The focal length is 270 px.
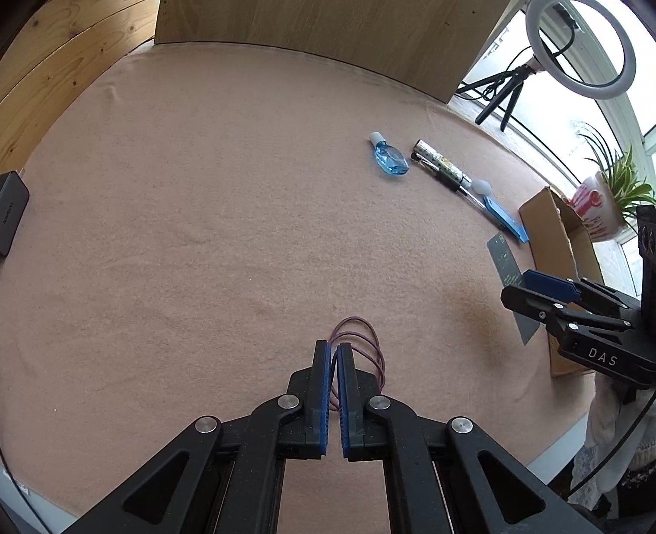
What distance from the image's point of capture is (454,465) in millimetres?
49

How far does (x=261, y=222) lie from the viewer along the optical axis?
18.1 cm

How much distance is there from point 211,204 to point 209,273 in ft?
0.175

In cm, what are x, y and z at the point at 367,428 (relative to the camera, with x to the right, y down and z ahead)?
(1.1, 4.6, 6.6)

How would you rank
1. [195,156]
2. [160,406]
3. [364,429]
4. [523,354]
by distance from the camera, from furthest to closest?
[523,354] → [195,156] → [160,406] → [364,429]

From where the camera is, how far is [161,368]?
0.403 ft

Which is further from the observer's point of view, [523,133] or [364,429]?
[523,133]

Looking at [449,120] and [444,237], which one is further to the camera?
[449,120]

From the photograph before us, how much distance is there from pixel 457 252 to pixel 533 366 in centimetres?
15.9

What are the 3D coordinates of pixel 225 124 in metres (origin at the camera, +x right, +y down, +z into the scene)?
(-0.095, -0.134, 0.210)

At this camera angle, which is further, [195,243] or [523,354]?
[523,354]

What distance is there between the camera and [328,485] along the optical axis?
122mm

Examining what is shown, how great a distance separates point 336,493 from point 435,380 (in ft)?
0.350

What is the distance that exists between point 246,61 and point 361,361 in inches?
15.29

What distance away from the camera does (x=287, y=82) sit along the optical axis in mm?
270

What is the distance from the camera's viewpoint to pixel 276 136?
22.1cm

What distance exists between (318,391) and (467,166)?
358 mm

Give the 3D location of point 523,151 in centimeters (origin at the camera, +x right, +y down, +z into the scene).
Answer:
(50.3, -30.6, 50.3)

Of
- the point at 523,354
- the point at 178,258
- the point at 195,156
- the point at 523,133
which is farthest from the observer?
the point at 523,133

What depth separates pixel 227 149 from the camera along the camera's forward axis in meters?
0.199

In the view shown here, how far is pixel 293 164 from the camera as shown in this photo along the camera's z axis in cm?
21.2

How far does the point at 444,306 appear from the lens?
0.202m

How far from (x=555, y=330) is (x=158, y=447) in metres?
0.242
